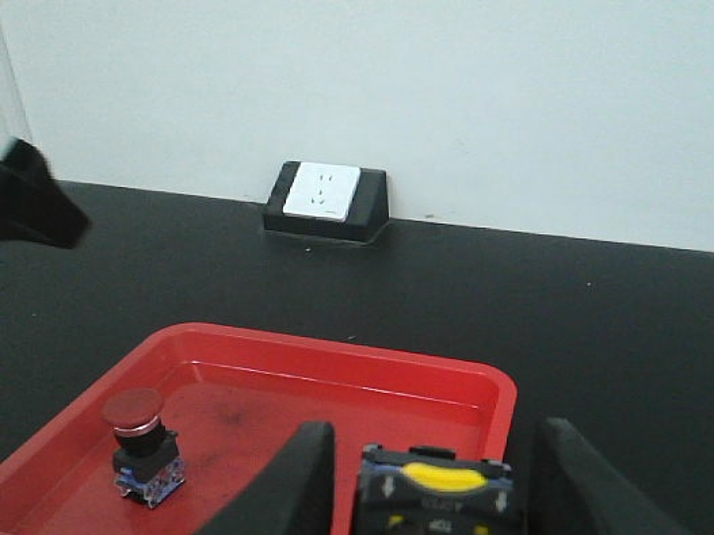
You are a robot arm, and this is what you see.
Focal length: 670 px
From the image, the width of the red-capped button located at x=133, y=407 is estimated at 38 millimetres.
The camera sees the red tray located at x=239, y=389 at a depth of 588 millimetres.
